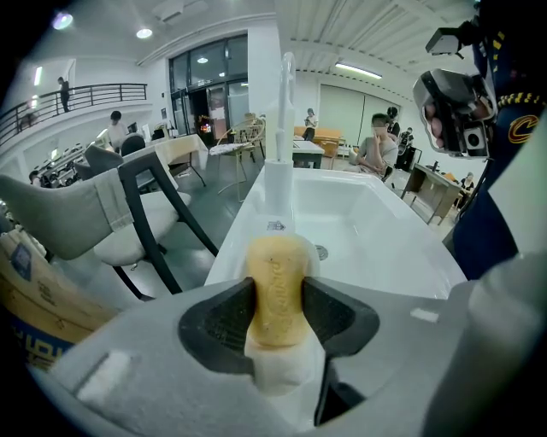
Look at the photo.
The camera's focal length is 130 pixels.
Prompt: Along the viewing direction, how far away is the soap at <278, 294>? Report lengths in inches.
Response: It's roughly 3.7 in from the lens.

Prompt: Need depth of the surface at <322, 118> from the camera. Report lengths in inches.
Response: The depth is 142.1 in.

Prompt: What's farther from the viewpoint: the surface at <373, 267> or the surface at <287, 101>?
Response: The surface at <373, 267> is more distant.

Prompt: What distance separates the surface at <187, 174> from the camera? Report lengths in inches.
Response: Maybe 75.2 in.

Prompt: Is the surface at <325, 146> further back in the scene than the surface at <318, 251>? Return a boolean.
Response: True

